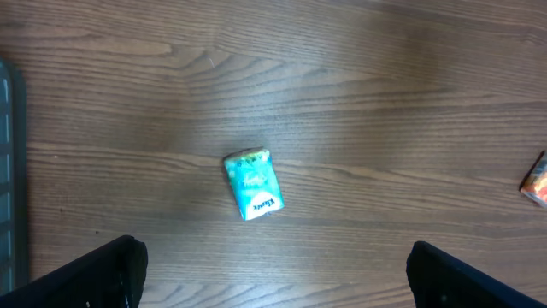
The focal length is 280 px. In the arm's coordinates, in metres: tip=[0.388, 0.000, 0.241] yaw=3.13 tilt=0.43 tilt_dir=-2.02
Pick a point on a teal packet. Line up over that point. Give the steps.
Teal packet: at (249, 167)
Where the gripper would land: (237, 171)
Gap right in the image ≈ 0.013 m
Gap up in the image ≈ 0.004 m
Image right, in the arm's axes = (cos(yaw), sin(yaw)) = (cos(3.13), sin(3.13)) = (-1.000, 0.012)
Image up, in the arm's axes = (-sin(yaw), cos(yaw)) = (-0.012, -1.000)
Move = gap right × image right + gap up × image up = 0.013 × (-1.000, 0.012) + 0.004 × (-0.012, -1.000) = (-0.013, -0.004) m
Target = tip + move = (0.388, 0.000) + (-0.013, -0.004) = (0.375, -0.004) m
Distance to move = √((-0.013)² + (-0.004)²) = 0.014 m
Already lined up (within 0.02 m)? 0.014 < 0.02, so yes
